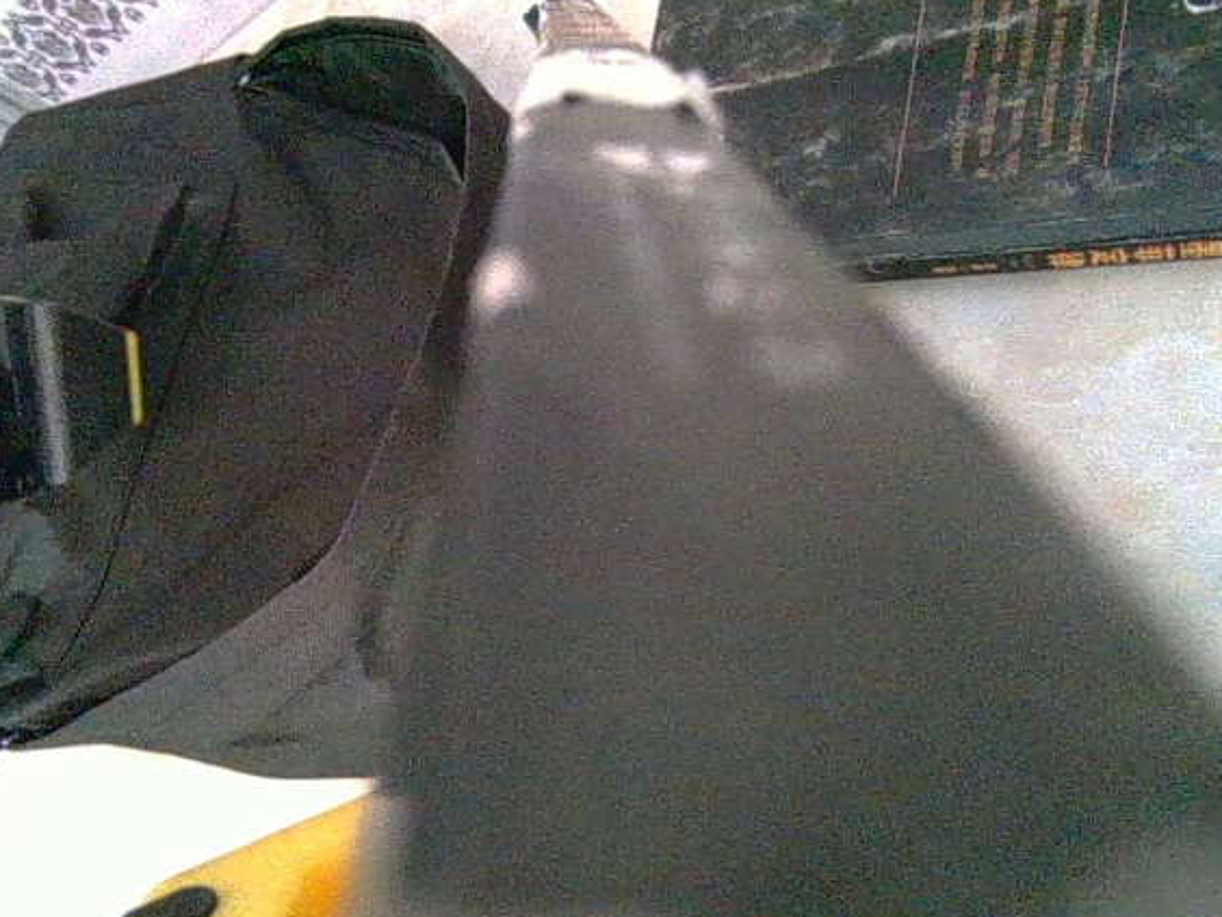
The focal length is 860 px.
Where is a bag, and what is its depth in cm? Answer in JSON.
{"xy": [274, 213], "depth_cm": 36.3}
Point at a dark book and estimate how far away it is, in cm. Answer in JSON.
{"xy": [963, 107], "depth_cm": 24.0}
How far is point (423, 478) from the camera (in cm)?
25.3
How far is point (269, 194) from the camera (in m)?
0.366
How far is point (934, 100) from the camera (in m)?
0.247
